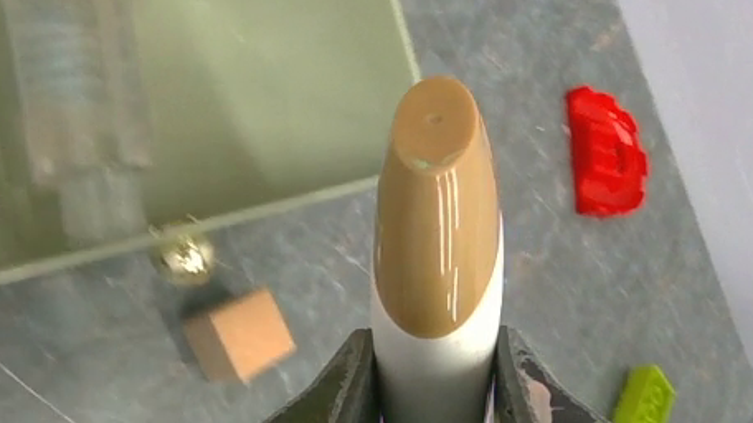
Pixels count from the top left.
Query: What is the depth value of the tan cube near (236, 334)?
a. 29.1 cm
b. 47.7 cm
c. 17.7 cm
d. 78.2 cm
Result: a
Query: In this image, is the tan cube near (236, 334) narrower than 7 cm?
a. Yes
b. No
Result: a
